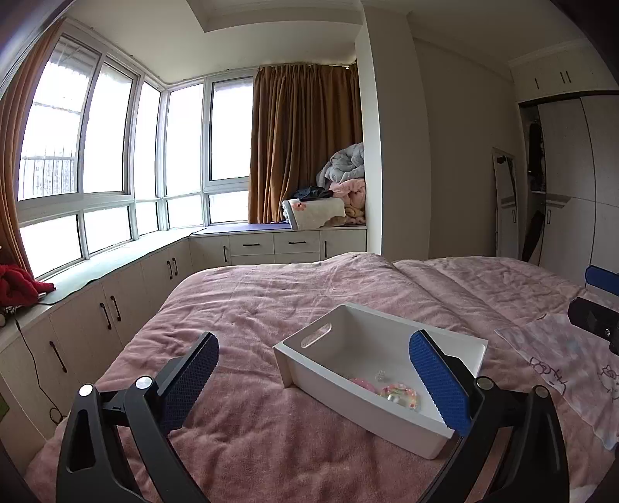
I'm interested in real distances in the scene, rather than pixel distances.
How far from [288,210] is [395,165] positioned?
2.821 ft

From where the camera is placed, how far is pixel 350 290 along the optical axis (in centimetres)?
69.8

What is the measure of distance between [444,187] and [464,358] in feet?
5.434

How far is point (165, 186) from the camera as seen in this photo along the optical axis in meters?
2.172

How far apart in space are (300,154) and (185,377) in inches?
90.90

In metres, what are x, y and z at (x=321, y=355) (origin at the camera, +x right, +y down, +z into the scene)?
(0.019, 0.171, 0.442)

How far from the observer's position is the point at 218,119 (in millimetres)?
2022

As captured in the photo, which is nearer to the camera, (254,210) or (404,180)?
(404,180)

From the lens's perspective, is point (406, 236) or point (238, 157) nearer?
point (406, 236)

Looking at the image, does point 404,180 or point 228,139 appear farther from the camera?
point 228,139

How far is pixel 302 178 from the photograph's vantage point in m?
2.176

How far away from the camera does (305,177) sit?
2178 millimetres

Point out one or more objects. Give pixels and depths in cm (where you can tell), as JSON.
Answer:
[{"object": "bin", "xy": [457, 344], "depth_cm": 30.6}, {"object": "wardrobe", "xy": [573, 186]}, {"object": "bracelets", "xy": [391, 391]}]

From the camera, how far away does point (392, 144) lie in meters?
1.350

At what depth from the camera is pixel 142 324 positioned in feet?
3.411

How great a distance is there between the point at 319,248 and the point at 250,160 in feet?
3.634

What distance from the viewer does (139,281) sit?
3.463 ft

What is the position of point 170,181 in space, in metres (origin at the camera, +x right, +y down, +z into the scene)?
(-1.563, -0.950, 2.177)
